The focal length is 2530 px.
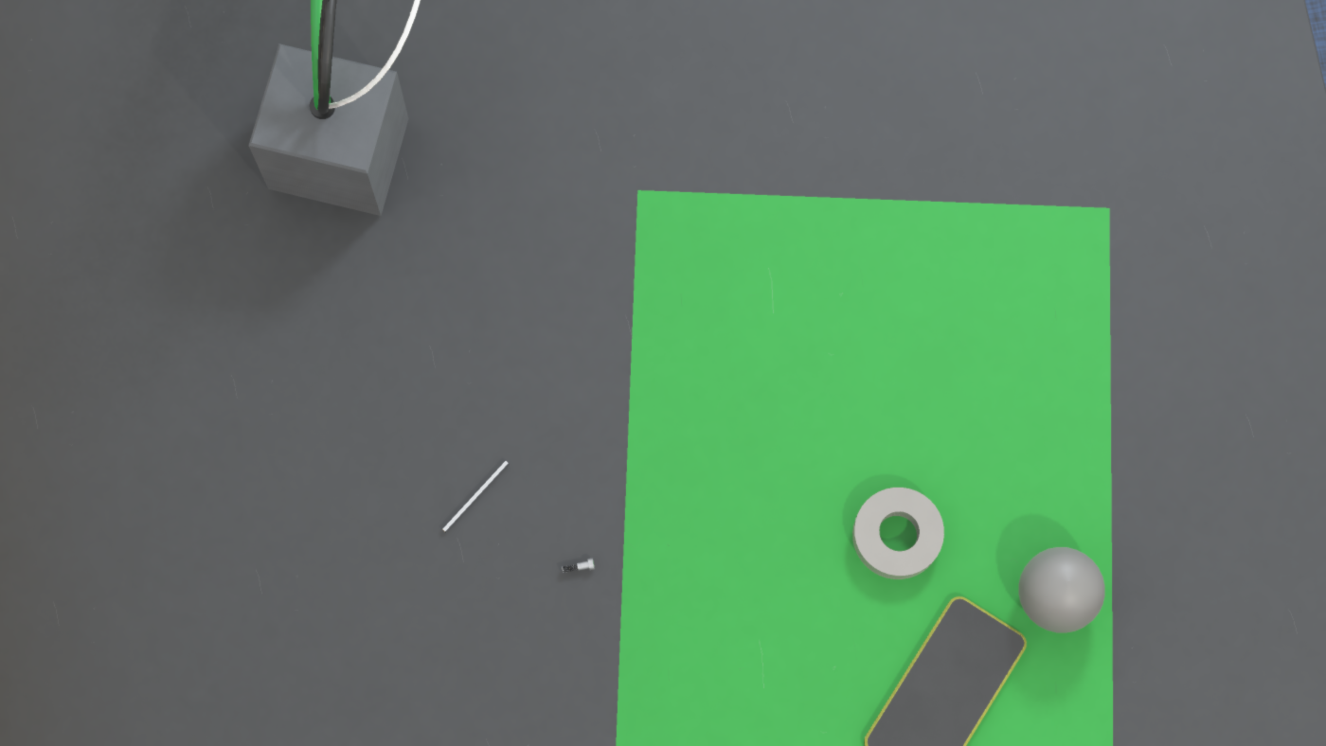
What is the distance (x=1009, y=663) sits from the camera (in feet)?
6.497

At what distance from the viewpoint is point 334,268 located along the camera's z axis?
2.057 metres

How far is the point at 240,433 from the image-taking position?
2024 mm

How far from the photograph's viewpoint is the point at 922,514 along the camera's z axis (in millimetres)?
1996

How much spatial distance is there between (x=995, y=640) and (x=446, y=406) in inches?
18.69

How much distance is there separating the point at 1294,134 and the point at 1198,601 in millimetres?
402

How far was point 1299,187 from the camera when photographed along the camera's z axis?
208.5 centimetres

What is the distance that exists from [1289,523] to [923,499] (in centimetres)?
29.5

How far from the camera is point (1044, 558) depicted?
1955 mm

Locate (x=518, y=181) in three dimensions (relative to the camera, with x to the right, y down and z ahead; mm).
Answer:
(-119, -158, 2077)

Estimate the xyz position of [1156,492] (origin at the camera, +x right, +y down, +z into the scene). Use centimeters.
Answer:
(39.5, 9.6, 202.3)

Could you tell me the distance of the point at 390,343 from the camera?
2043 millimetres

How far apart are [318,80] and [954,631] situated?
65.3 cm

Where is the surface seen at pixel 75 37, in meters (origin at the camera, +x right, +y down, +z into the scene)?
(-0.489, -0.279, 2.101)

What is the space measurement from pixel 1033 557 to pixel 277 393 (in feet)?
2.021

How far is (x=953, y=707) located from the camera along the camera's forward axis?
6.468 feet

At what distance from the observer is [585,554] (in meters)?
2.005

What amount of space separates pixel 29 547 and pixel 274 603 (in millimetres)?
200
